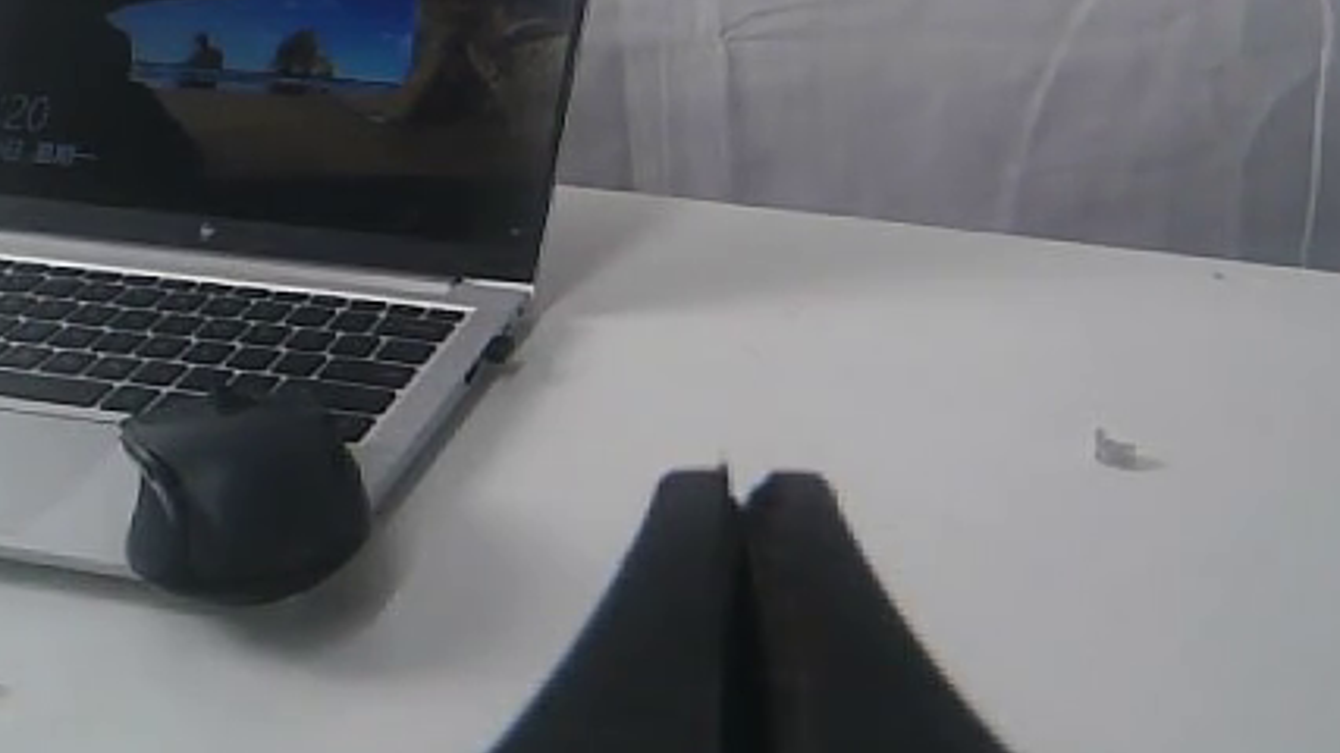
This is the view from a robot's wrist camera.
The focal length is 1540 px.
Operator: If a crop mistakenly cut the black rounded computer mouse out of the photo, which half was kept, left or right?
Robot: right
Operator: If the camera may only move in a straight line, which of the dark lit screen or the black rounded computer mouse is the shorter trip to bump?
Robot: the black rounded computer mouse
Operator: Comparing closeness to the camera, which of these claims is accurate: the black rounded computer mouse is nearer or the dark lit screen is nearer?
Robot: the black rounded computer mouse is nearer
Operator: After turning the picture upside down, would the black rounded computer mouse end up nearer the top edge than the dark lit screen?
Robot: yes
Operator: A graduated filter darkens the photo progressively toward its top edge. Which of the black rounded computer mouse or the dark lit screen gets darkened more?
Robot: the dark lit screen
